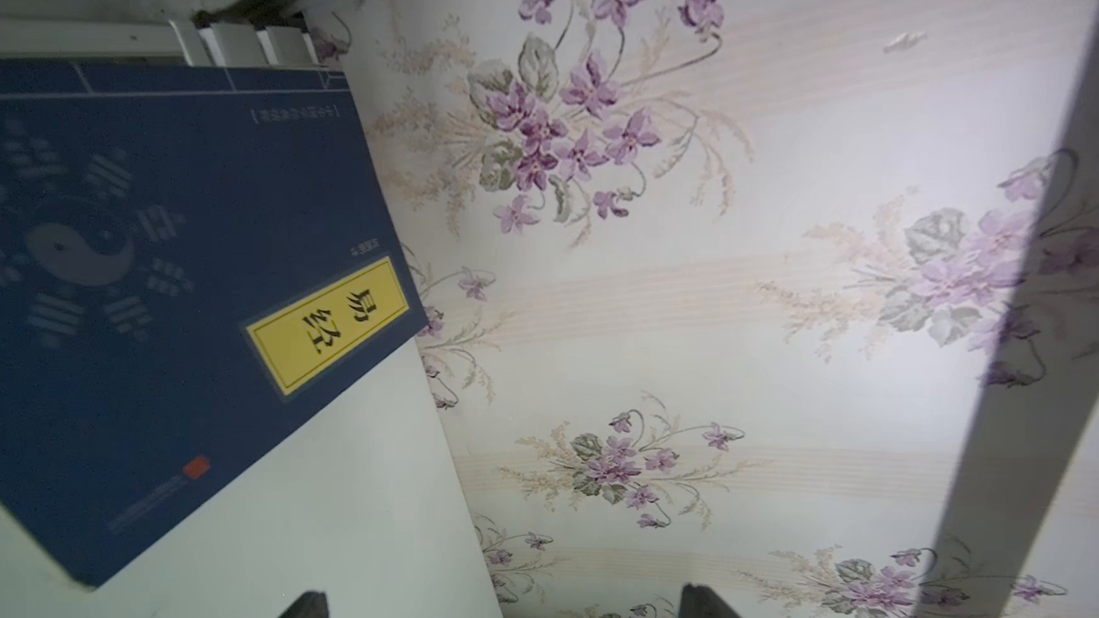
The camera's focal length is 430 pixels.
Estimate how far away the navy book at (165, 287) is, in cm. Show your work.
Actual size ≈ 15.0 cm
Endpoints: (165, 67), (165, 533)
Size in the image = 533 − 67 = 466 px
Distance from the camera = focal length × actual size ÷ size in the image = 430 × 15.0 ÷ 466 = 13.8 cm
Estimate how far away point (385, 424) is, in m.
0.264
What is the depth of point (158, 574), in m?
0.160
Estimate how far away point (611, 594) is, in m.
0.410
